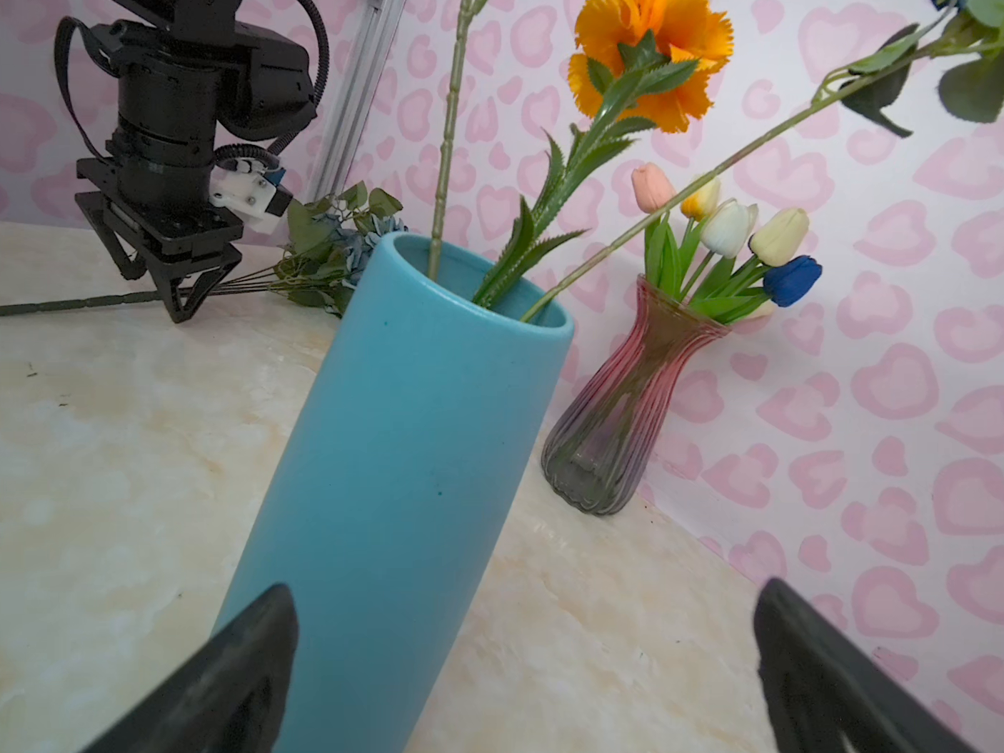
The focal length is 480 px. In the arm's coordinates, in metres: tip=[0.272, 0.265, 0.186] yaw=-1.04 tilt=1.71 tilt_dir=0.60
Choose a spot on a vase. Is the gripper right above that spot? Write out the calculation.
Vase: pixel (405, 456)
Spot straight below the gripper: below the image
Offset right in the image: about -0.030 m
Offset up in the image: about 0.051 m
Image right, in the arm's axes = (cos(yaw), sin(yaw)) = (cos(-1.04), sin(-1.04)) = (0.506, -0.862)
Image up, in the arm's axes = (-sin(yaw), cos(yaw)) = (0.862, 0.506)
Move = offset right * image right + offset up * image up = -0.030 * (0.506, -0.862) + 0.051 * (0.862, 0.506) = (0.029, 0.052) m
Target = tip + move = (0.272, 0.265) + (0.029, 0.052) = (0.301, 0.317) m
Length of the move = sqrt(0.029^2 + 0.052^2) = 0.060 m
Lined up (within 0.02 m)? 0.060 >= 0.02, so no
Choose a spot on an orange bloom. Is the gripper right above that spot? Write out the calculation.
Orange bloom: pixel (658, 1)
Spot straight below the gripper: below the image
Offset right in the image: about -0.001 m
Offset up in the image: about 0.185 m
Image right, in the arm's axes = (cos(yaw), sin(yaw)) = (cos(-1.04), sin(-1.04)) = (0.506, -0.862)
Image up, in the arm's axes = (-sin(yaw), cos(yaw)) = (0.862, 0.506)
Move = offset right * image right + offset up * image up = -0.001 * (0.506, -0.862) + 0.185 * (0.862, 0.506) = (0.159, 0.094) m
Target = tip + move = (0.272, 0.265) + (0.159, 0.094) = (0.431, 0.359) m
Length of the move = sqrt(0.159^2 + 0.094^2) = 0.185 m
Lined up (within 0.02 m)? 0.185 >= 0.02, so no
